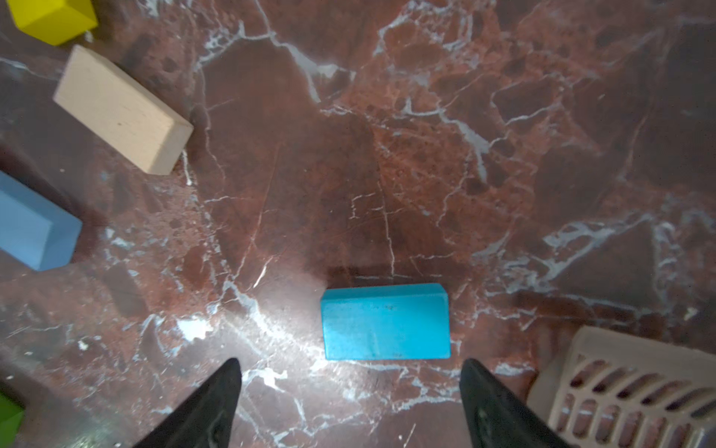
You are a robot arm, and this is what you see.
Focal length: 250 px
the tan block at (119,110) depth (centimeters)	12.2
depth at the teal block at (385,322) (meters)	0.121
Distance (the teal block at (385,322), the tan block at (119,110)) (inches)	6.3
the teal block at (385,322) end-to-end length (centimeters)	6.1
